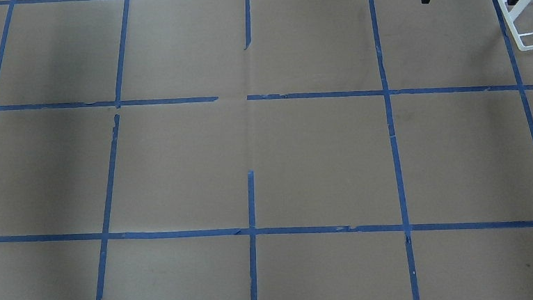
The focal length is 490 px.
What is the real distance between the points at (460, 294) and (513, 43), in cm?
46.5
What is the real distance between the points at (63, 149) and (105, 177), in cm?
9.8
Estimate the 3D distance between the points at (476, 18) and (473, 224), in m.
0.39
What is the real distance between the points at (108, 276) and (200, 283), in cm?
14.8
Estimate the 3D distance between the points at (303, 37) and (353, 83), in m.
0.13
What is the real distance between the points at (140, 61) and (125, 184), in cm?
24.1
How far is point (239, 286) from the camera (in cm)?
75.0
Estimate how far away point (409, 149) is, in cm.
82.8
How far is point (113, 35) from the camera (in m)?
0.95
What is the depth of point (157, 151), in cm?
85.2
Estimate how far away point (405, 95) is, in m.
0.87
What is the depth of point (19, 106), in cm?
90.2
